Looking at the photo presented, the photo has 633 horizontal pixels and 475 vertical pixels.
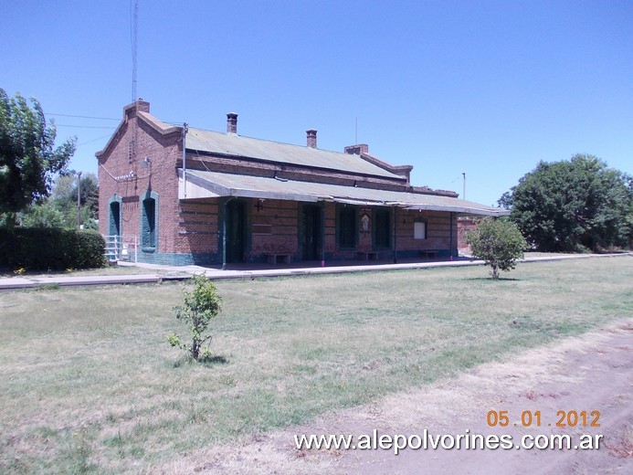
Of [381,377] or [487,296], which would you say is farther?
[487,296]

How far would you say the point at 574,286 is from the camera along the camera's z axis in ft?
50.7

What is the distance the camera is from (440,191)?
109ft

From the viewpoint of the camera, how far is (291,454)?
12.6 ft

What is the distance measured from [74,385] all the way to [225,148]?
1886cm

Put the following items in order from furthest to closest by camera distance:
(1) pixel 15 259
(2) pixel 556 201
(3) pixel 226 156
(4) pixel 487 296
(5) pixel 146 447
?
1. (2) pixel 556 201
2. (3) pixel 226 156
3. (1) pixel 15 259
4. (4) pixel 487 296
5. (5) pixel 146 447

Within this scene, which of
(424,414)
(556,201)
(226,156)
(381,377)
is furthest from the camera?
(556,201)

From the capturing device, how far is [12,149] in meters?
15.9

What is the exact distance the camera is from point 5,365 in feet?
19.3

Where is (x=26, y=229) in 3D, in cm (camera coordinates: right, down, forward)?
(-914, -24, 1662)

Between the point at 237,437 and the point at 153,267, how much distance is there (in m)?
16.3

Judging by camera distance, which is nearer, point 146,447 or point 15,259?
point 146,447

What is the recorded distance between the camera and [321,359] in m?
6.38

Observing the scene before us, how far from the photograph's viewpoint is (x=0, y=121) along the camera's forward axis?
1554 centimetres

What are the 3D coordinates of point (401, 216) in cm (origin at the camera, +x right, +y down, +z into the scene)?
(457, -115, 2844)

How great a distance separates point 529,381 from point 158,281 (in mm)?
11214

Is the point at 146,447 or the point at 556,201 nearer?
the point at 146,447

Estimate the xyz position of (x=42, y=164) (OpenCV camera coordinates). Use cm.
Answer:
(-840, -223, 1620)

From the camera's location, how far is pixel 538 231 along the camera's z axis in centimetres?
4094

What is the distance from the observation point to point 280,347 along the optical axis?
696 cm

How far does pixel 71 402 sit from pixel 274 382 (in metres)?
1.89

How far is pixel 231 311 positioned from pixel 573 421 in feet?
21.6

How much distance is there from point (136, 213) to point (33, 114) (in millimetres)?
7206
